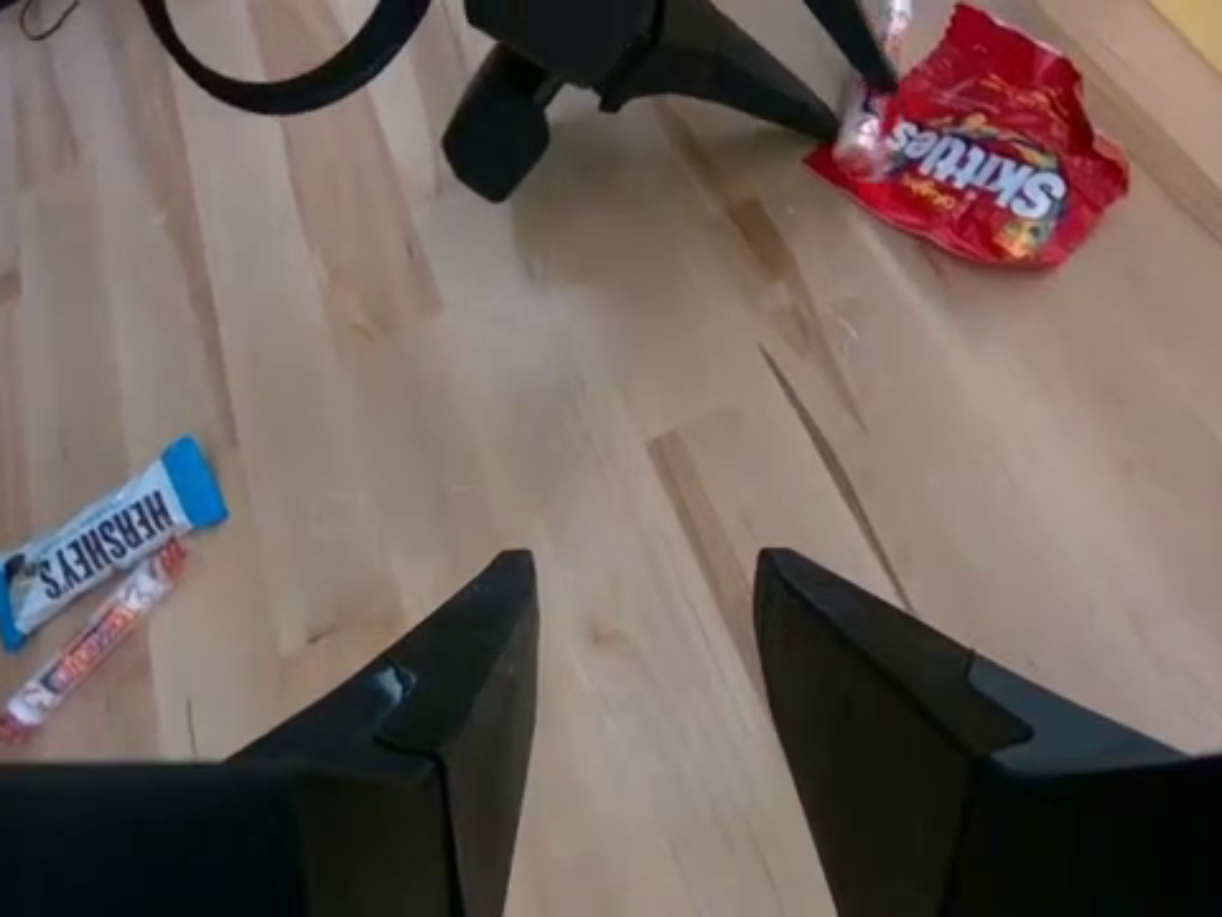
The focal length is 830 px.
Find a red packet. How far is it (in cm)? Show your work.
Pixel: (1004, 182)
Endpoints: (912, 232), (1074, 70)
Size in pixels = √((1074 − 912)² + (232 − 70)²) = 229 px
Real size ≈ 6.7 cm
Distance = focal length × real size ÷ size in pixels = 830 × 6.7 ÷ 229 = 24.3 cm
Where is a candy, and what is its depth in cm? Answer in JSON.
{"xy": [29, 582], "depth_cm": 28.0}
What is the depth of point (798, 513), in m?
0.228
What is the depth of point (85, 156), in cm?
38.2
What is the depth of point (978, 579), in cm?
20.9
